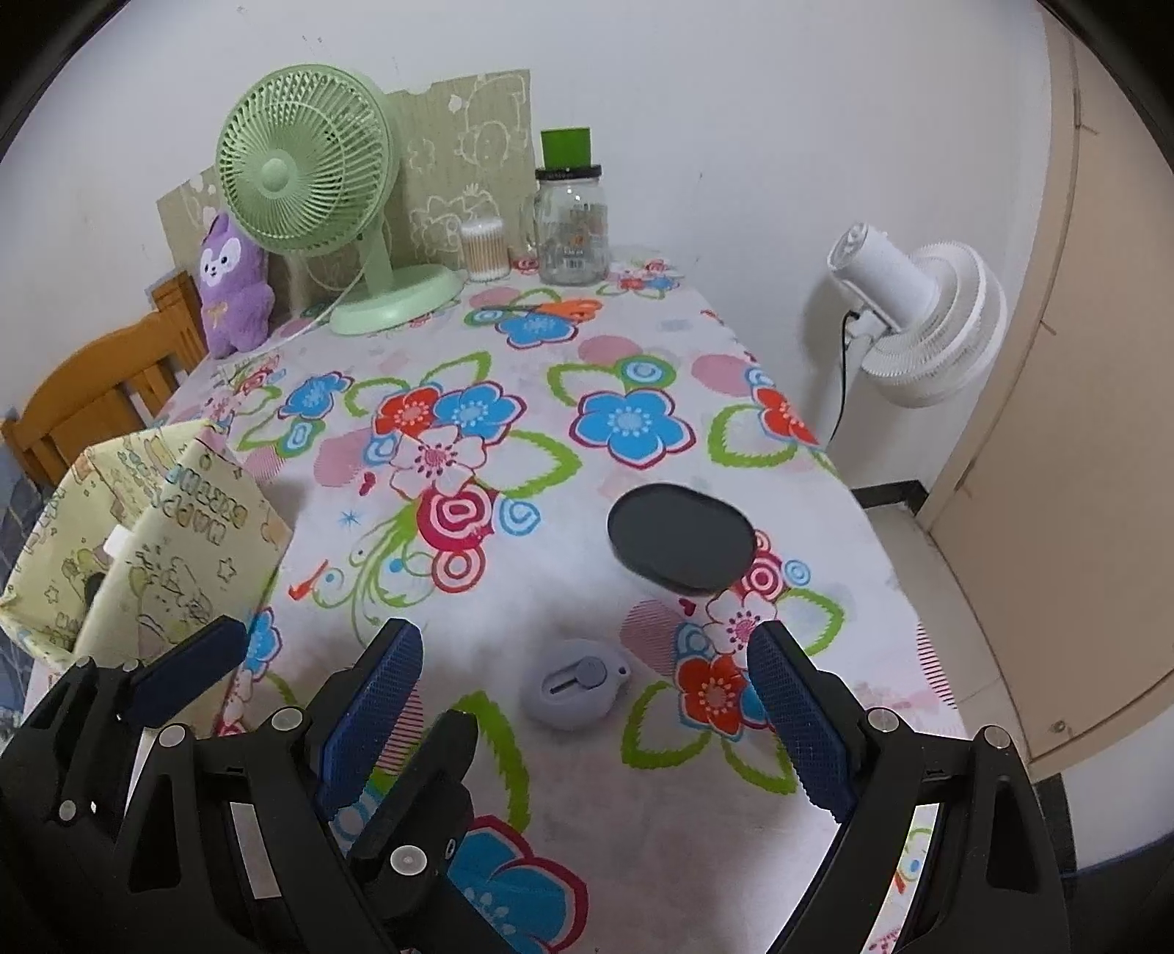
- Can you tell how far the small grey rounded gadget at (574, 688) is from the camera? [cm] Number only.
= 17.2
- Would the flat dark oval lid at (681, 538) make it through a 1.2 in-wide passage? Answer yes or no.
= no
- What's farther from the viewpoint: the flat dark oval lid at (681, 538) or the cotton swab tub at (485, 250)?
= cotton swab tub
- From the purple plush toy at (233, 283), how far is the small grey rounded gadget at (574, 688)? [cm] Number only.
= 63.2
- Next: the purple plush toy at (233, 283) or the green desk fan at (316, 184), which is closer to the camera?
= green desk fan
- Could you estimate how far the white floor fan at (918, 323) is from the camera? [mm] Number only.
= 467
